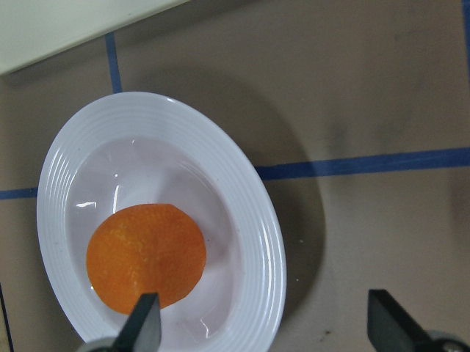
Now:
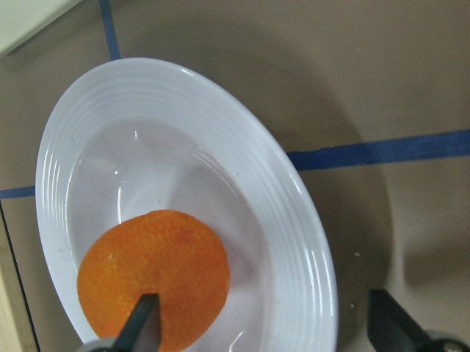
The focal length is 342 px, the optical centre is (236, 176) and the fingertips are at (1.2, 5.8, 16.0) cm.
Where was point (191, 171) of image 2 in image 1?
[177, 177]
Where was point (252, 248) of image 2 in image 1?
[224, 236]
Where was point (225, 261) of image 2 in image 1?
[203, 244]
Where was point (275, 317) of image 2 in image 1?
[241, 287]
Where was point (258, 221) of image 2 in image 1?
[231, 215]
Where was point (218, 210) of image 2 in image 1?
[198, 207]
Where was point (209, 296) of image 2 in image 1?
[191, 264]
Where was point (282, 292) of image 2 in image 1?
[247, 266]
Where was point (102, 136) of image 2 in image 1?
[105, 148]
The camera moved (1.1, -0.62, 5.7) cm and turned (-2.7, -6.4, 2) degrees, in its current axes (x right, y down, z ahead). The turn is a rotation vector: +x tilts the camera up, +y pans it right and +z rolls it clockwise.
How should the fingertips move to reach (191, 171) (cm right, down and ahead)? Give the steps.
Match in image 1: (177, 177)
Lens distortion: small
Without the rotation = (177, 177) rotated by (2.7, 6.4, -2) degrees = (216, 162)
Parallax in x = 216 - 191 = 25 px
Pixels from centre = 216 - 236 = -20 px
Depth = (focal length * move right - pixels from centre * move ahead) / parallax = (342 * 1.1 - (-20) * 5.7) / 25 = (376.2 - (-114)) / 25 = 490.2 / 25 = 19.6 cm
Right of the camera = (x - centre x) * depth / focal length = (191 - 236) * 19.6 / 342 = -2.6 cm
Down from the camera = (y - centre y) * depth / focal length = (171 - 176) * 19.6 / 342 = -0.3 cm
From the fingertips = (right, down, depth) - fingertips = (-2.6, -0.3, 19.6) - (1.2, 5.8, 16.0) = (-3.8, -6.1, 3.6) cm
Between the fingers? no
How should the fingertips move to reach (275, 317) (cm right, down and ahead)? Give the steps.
Match in image 1: (241, 287)
Lens distortion: small
Without the rotation = (241, 287) rotated by (2.7, 6.4, -2) degrees = (283, 269)
Parallax in y = 269 - 317 = -48 px
Pixels from centre = 269 - 176 = 93 px
Depth = (focal length * move down - pixels from centre * move ahead) / parallax = (342 * (-0.62) - 93 * 5.7) / (-48) = (-212.04 - 530.1) / (-48) = -742.14 / (-48) = 15.5 cm
Right of the camera = (x - centre x) * depth / focal length = (275 - 236) * 15.5 / 342 = 1.8 cm
Down from the camera = (y - centre y) * depth / focal length = (317 - 176) * 15.5 / 342 = 6.4 cm
From the fingertips = (right, down, depth) - fingertips = (1.8, 6.4, 15.5) - (1.2, 5.8, 16.0) = (0.6, 0.6, -0.5) cm
Between the fingers? yes
